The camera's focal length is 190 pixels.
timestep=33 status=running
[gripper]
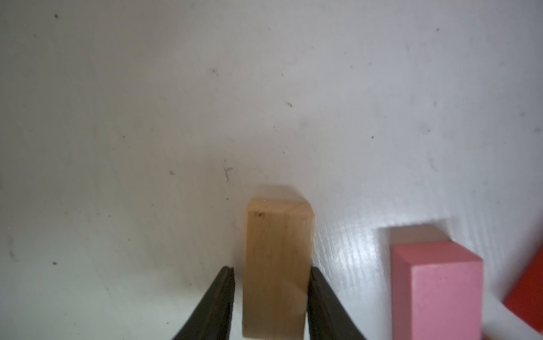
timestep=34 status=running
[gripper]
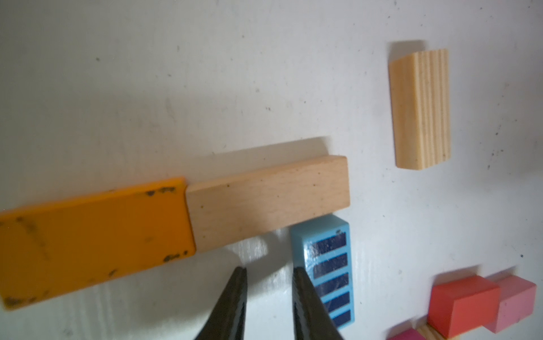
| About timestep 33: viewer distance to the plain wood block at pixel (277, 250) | 0.076 m |
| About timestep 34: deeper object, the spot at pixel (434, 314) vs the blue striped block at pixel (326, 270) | the spot at pixel (434, 314) |
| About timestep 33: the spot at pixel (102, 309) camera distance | 0.107 m |
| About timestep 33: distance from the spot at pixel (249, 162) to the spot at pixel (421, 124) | 0.075 m |
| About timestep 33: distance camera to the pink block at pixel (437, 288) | 0.079 m |
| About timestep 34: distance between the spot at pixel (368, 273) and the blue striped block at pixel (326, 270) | 0.048 m |
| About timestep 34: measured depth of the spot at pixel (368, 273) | 0.122 m |
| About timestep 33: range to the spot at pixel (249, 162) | 0.089 m |
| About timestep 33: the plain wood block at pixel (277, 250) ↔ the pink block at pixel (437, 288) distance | 0.069 m |
